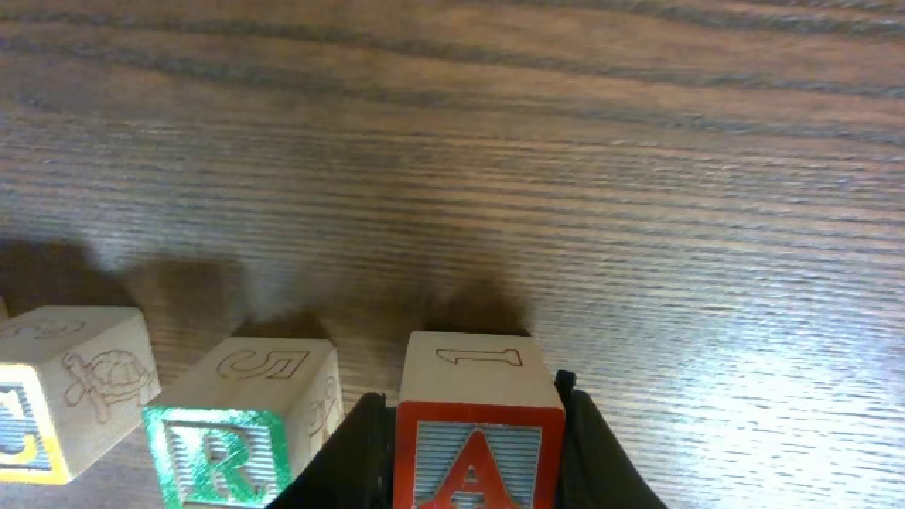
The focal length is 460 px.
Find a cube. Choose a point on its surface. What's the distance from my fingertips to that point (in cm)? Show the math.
Where the fingertips would meet: pixel (447, 421), depth ≈ 9.5 cm
Cube: pixel (79, 382), depth ≈ 10.2 cm
Ahead = object depth - fingertip depth = 10.2 - 9.5 = 0.7 cm
Right of the fingertips ≈ -8.2 cm
Down from the fingertips ≈ -0.6 cm
Total distance = sqrt(ahead^2 + right^2 + down^2) = sqrt(0.7^2 + (-8.2)^2 + (-0.6)^2) = 8.3 cm
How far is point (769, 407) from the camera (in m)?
0.110
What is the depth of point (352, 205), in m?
0.107
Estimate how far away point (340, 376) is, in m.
0.120
